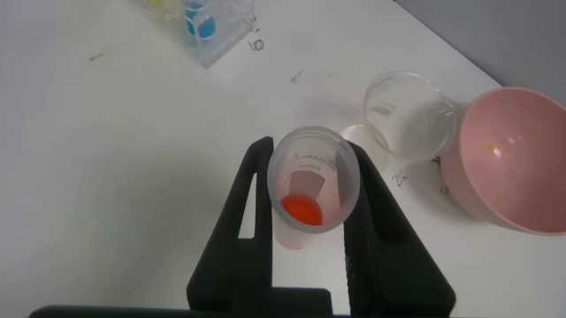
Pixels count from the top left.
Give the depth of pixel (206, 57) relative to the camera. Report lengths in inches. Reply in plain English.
The z-distance from the camera to pixel (206, 57) is 13.4 inches.
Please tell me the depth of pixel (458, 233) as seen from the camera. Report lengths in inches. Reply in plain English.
Pixel (458, 233) appears at a camera distance of 12.7 inches.
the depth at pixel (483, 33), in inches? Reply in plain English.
Seen from the camera, pixel (483, 33) lies at a depth of 13.9 inches.
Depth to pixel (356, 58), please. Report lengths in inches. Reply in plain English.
The depth of pixel (356, 58) is 14.5 inches.
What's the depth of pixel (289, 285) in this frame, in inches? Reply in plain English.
The camera sees pixel (289, 285) at a depth of 11.6 inches.
